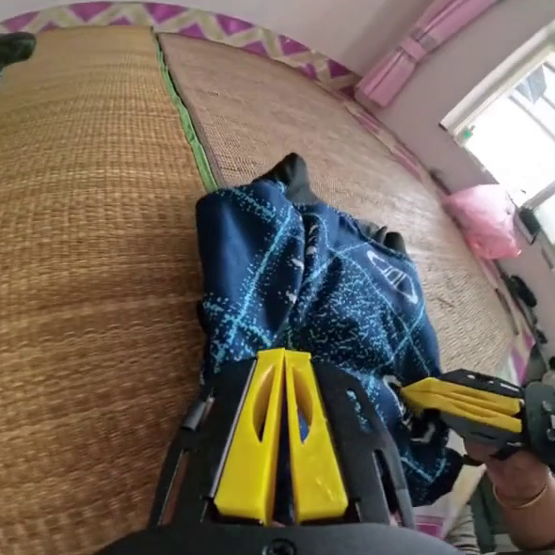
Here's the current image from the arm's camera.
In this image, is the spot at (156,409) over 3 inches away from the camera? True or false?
True.
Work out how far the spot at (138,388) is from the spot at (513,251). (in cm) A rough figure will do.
160 centimeters.
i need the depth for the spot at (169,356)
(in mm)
222 millimeters.
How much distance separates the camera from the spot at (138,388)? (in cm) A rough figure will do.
19 centimeters.
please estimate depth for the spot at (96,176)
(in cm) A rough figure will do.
31 centimeters.
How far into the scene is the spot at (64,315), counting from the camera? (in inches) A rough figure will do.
8 inches.
